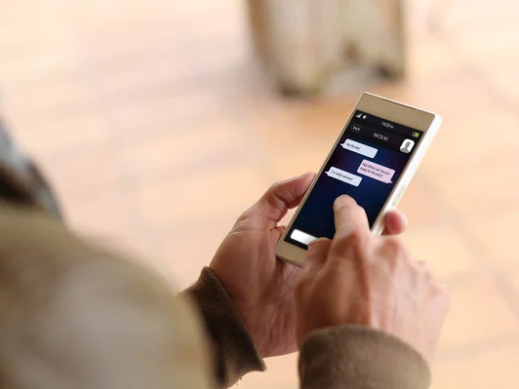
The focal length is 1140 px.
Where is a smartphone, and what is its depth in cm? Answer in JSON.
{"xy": [362, 171], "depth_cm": 73.0}
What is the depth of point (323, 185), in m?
0.733
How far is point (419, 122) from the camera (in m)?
0.737
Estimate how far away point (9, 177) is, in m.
0.411
